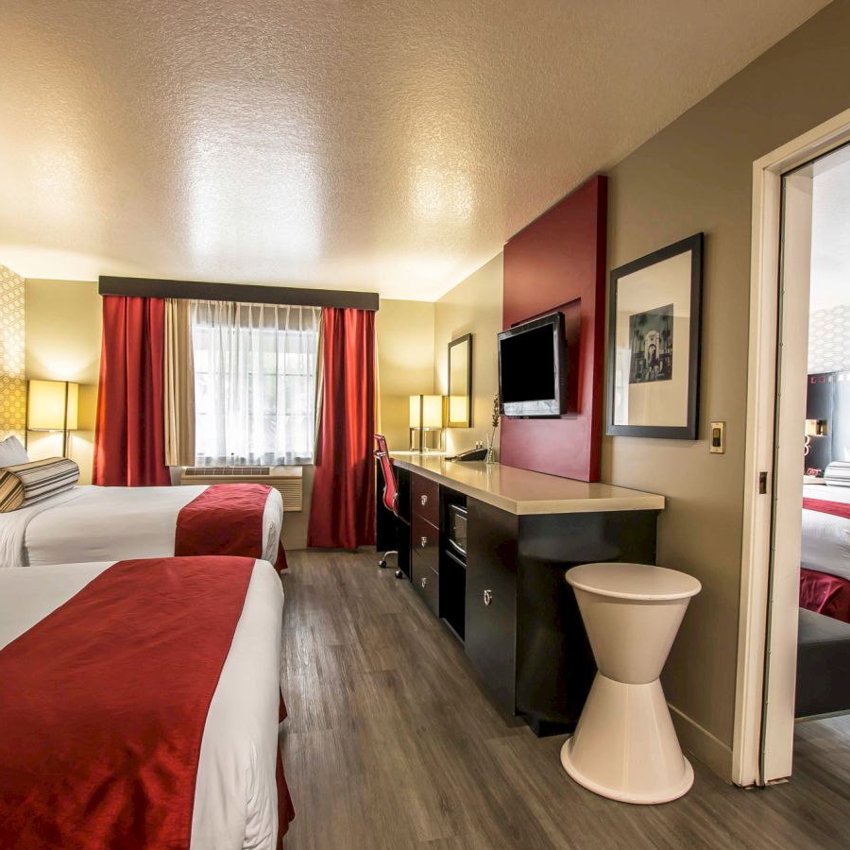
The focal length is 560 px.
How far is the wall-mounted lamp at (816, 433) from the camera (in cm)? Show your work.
Opposite edges: (809, 418), (808, 456)
True size ≈ 36.8 cm
Size in the image = √((809 - 808)² + (456 - 418)²) = 38 px
Depth = focal length · true size / size in the image = 560 · 36.8 / 38 = 542.3 cm
